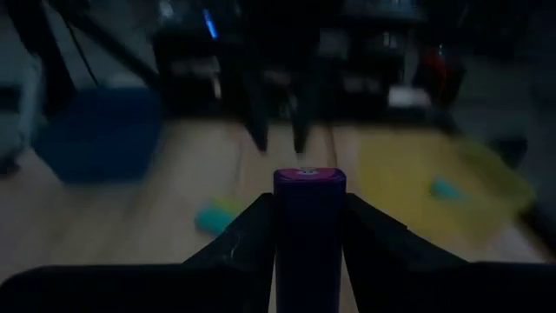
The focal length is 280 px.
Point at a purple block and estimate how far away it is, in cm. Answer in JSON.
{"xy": [310, 229], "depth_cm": 8.9}
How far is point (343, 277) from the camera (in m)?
0.295
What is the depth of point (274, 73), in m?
0.222
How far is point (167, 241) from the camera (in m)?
0.317
